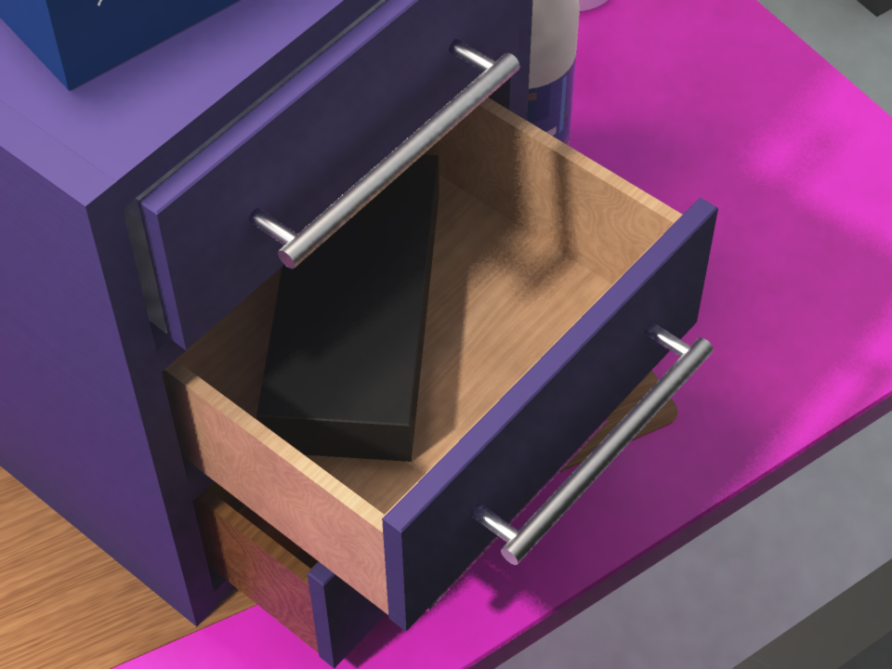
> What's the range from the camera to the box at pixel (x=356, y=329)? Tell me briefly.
96.0 centimetres or so.
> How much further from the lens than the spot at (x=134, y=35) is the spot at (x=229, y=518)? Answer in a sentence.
The spot at (x=229, y=518) is farther by 20.0 centimetres.
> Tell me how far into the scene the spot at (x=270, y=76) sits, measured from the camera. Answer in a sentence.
I'd estimate 79.8 centimetres.
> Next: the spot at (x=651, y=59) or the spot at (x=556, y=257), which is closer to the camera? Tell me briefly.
Should be the spot at (x=556, y=257).
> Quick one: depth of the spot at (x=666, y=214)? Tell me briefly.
About 94.9 centimetres from the camera.
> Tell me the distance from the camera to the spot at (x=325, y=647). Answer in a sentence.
It's roughly 100.2 centimetres from the lens.
